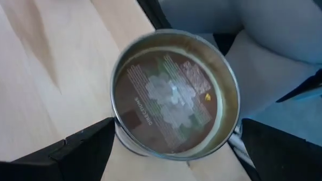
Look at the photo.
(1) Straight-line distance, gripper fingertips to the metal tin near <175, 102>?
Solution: 1.7 centimetres.
